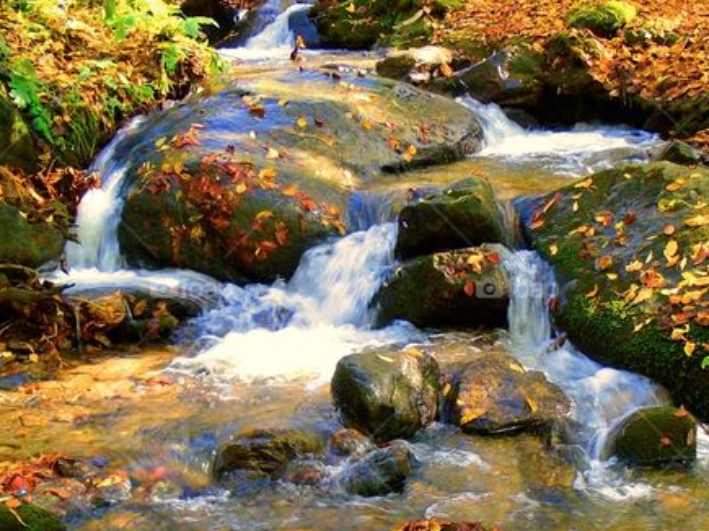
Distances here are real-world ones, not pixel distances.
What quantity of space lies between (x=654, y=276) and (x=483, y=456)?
94.2 inches

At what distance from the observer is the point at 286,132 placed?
35.3 feet

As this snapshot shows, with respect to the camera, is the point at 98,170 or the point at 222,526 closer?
the point at 222,526

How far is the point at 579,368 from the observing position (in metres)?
7.44

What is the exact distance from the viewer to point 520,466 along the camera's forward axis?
20.4ft

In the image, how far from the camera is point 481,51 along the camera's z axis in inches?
546

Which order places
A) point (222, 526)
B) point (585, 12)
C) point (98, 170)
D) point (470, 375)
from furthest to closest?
point (585, 12) > point (98, 170) > point (470, 375) > point (222, 526)

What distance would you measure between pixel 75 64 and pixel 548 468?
7719mm

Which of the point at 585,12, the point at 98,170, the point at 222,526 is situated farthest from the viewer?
the point at 585,12

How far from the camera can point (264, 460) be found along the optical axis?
6323 millimetres

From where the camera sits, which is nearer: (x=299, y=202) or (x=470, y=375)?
(x=470, y=375)

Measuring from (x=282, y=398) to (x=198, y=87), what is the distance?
20.1ft

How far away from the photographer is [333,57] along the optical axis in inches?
606

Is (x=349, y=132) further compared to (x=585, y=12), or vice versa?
(x=585, y=12)

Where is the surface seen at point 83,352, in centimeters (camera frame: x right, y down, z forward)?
(-241, 83, 847)

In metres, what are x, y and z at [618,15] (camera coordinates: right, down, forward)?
(3.92, -3.66, 13.28)

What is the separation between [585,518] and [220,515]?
240 cm

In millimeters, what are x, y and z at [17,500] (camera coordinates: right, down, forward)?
(-2061, 1474, 5701)

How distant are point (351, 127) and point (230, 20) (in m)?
7.10

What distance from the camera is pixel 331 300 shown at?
899 centimetres

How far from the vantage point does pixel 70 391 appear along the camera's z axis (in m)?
7.62

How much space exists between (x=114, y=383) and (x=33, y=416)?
0.81 meters

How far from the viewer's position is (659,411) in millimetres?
6156
